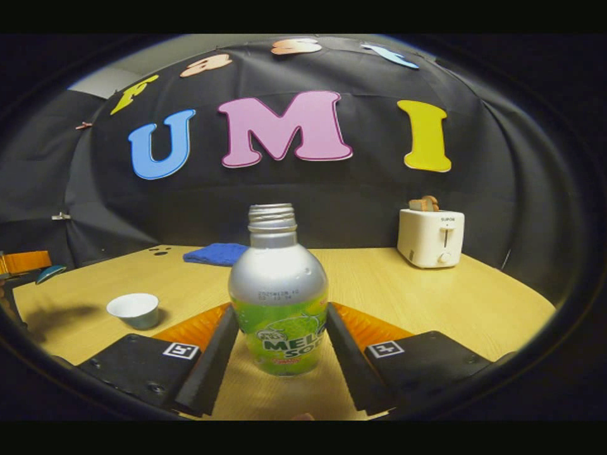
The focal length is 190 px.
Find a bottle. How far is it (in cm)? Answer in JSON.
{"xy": [277, 279], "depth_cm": 10.6}
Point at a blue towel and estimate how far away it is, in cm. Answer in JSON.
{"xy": [221, 253], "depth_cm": 53.4}
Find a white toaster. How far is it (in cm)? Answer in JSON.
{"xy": [432, 229], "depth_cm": 32.7}
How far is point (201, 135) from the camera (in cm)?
46.1
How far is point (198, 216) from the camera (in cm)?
60.2
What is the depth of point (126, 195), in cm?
55.3
